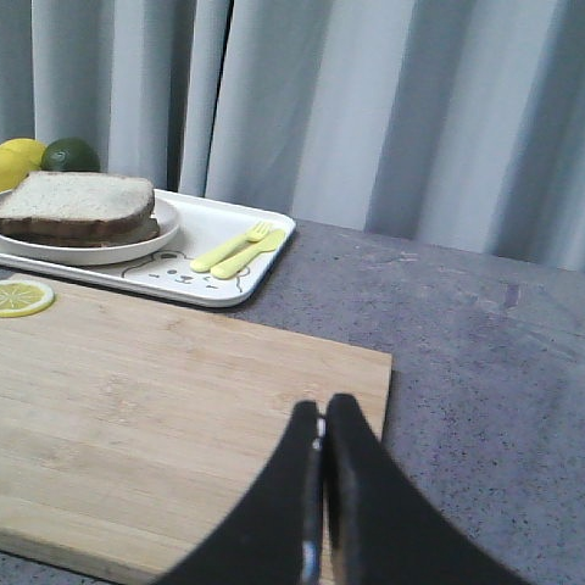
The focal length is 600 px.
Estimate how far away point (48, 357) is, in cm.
41.2
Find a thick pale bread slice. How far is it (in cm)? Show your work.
Pixel: (70, 206)
Edges: (1, 203), (152, 209)
Size in the image = √((152 - 1)² + (209 - 203)²) = 151 px
Physical size ≈ 14.1 cm
Distance = focal length × physical size / size in the image = 600 × 14.1 / 151 = 56.0 cm
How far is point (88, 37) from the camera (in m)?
0.796
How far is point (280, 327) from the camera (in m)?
0.527
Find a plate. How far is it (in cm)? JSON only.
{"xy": [72, 256], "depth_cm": 55.4}
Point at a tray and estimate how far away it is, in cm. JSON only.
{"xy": [161, 274], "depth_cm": 58.4}
